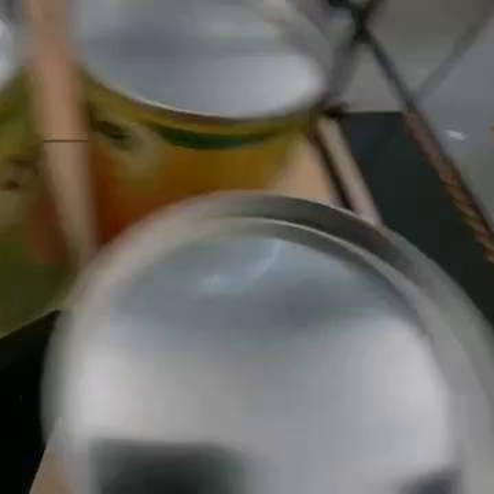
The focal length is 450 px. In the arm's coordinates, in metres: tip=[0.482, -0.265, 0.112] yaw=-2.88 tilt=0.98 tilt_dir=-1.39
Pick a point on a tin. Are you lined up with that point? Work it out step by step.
Tin: pixel (275, 361)
Where the gripper would land if lowered straight down: (238, 325)
Gap right in the picture ≈ -0.003 m
Gap up in the picture ≈ -0.023 m
Picture right, in the arm's axes = (cos(yaw), sin(yaw)) = (cos(-2.88), sin(-2.88)) = (-0.966, -0.259)
Picture up, in the arm's axes = (-sin(yaw), cos(yaw)) = (0.259, -0.966)
Move = gap right * picture right + gap up * picture up = -0.003 * (-0.966, -0.259) + (-0.023) * (0.259, -0.966) = (-0.003, 0.023) m
Target = tip + move = (0.482, -0.265) + (-0.003, 0.023) = (0.479, -0.242) m
Distance to move = sqrt((-0.003)^2 + 0.023^2) = 0.023 m
Lined up (within 0.02 m)? 0.023 >= 0.02, so no
